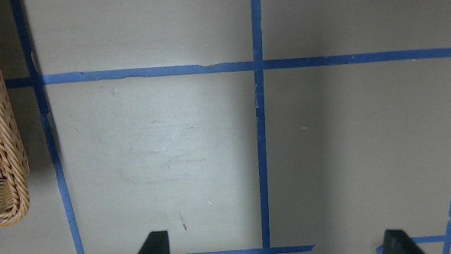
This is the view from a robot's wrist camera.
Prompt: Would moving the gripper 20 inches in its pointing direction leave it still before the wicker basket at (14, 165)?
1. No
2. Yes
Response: 1

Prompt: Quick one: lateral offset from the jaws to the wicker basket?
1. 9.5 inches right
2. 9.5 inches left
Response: 2

